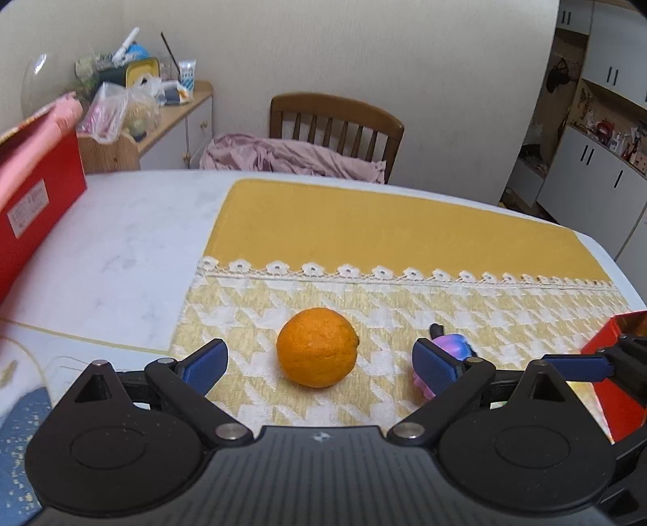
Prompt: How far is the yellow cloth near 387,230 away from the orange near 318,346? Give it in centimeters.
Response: That's roughly 22.2 centimeters.

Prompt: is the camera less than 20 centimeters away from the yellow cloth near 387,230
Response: no

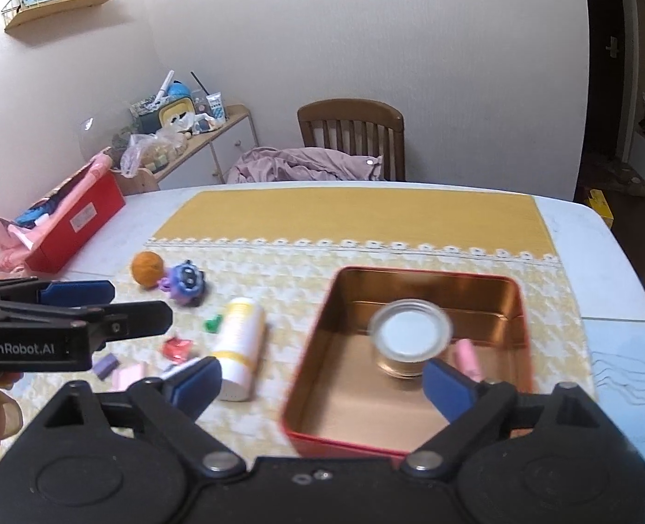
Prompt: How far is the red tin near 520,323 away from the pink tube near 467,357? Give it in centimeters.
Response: That's roughly 5.8 centimeters.

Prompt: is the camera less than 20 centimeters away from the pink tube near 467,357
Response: no

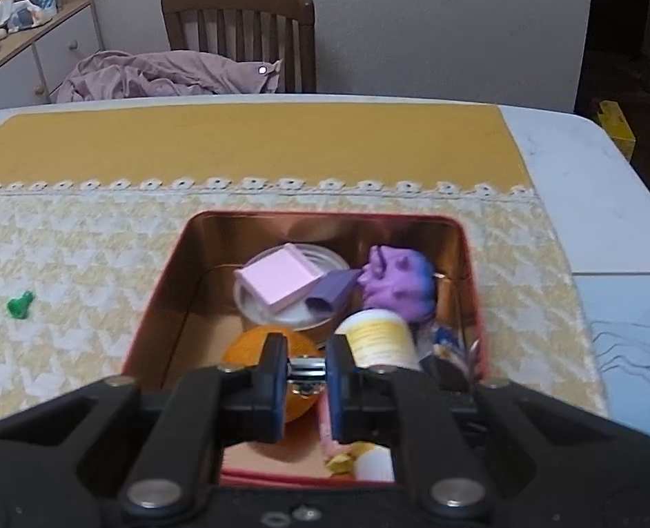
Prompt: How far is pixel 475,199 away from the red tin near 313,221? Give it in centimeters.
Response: That's roughly 17.4 centimeters.

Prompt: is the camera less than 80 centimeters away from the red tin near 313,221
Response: yes

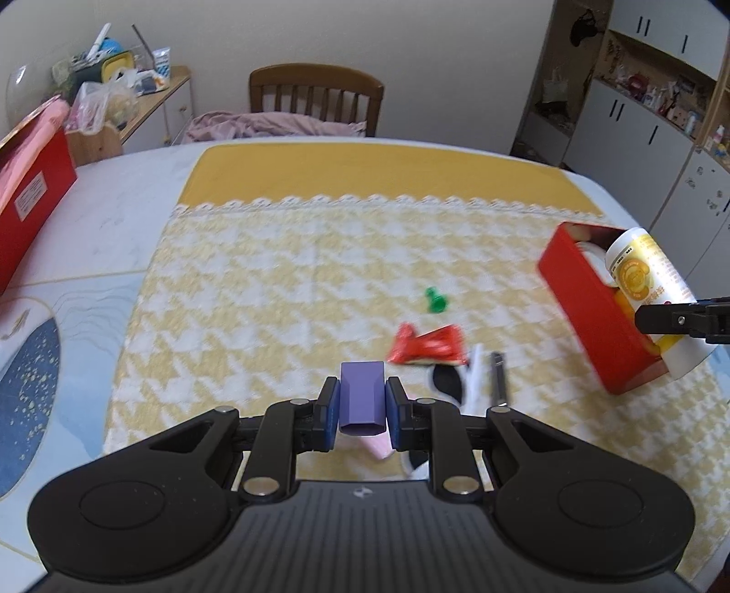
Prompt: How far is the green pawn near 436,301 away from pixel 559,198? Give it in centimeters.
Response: That's roughly 39.1 centimeters.

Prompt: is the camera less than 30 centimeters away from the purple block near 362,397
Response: yes

